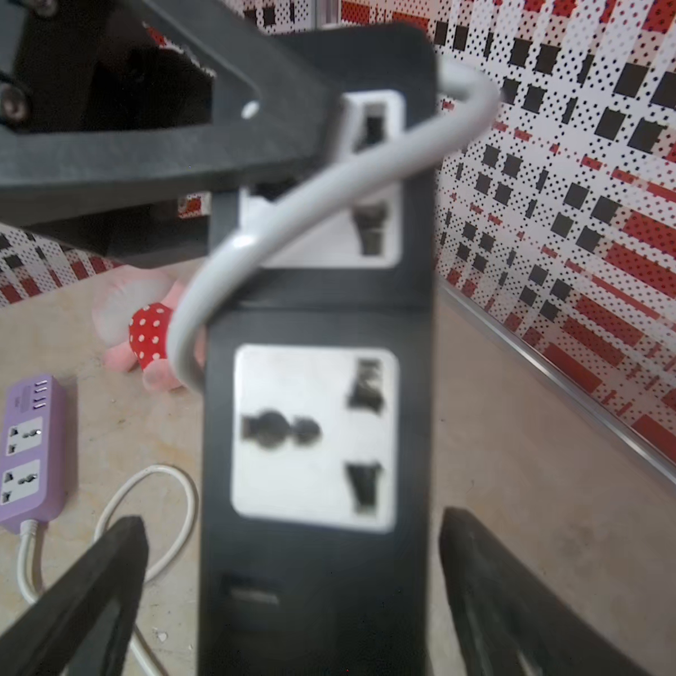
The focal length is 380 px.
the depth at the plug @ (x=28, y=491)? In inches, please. Depth: 14.1 inches.
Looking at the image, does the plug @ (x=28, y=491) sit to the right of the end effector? no
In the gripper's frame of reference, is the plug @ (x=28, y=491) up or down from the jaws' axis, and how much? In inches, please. It's 7.8 inches down.
